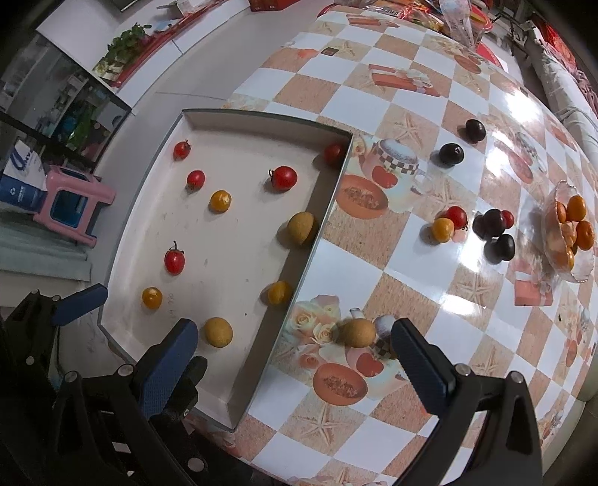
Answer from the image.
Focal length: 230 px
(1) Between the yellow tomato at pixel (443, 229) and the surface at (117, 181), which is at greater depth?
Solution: Farther: the surface at (117, 181)
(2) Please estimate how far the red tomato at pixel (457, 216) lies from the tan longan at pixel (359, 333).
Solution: roughly 13.6 centimetres
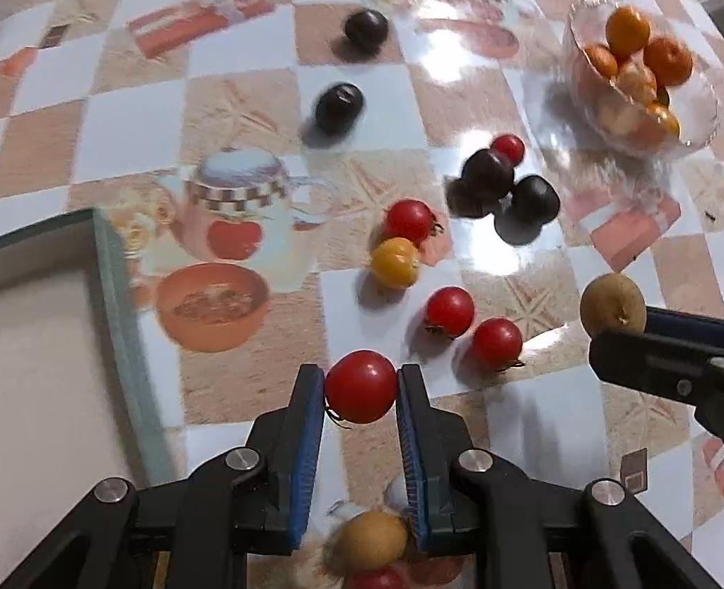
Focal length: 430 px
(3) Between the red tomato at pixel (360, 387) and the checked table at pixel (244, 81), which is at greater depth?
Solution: Farther: the checked table
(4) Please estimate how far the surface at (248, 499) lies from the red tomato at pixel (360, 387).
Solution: roughly 4.6 centimetres
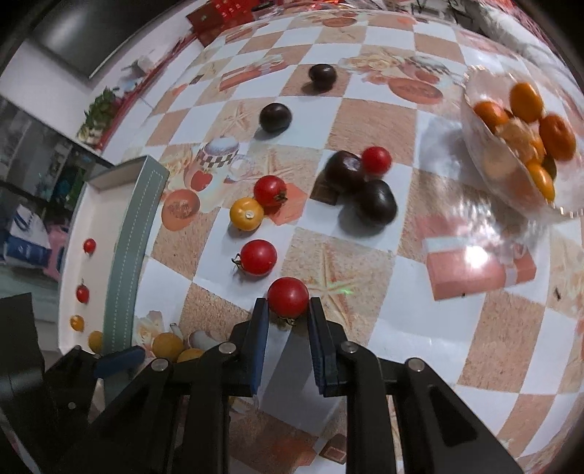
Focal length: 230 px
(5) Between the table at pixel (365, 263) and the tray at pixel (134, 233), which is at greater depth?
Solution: Farther: the tray
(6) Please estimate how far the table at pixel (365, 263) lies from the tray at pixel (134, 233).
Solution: roughly 19.4 centimetres
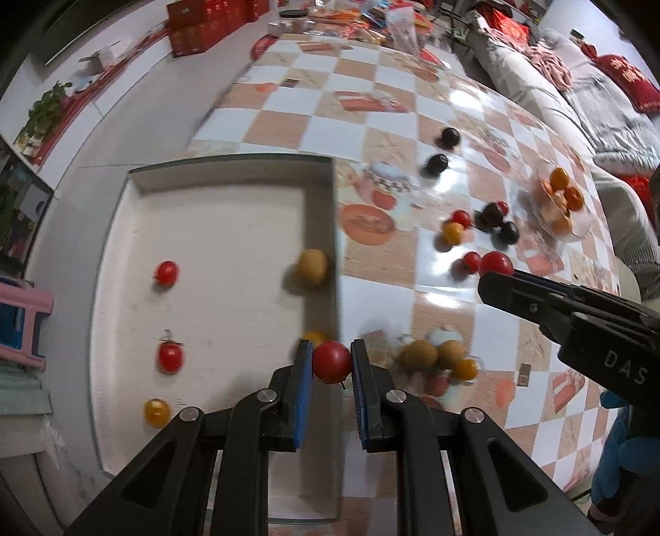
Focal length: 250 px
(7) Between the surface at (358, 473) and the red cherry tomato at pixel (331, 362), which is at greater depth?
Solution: Farther: the surface at (358, 473)
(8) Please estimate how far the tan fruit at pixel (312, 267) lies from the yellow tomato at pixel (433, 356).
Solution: roughly 11.3 centimetres
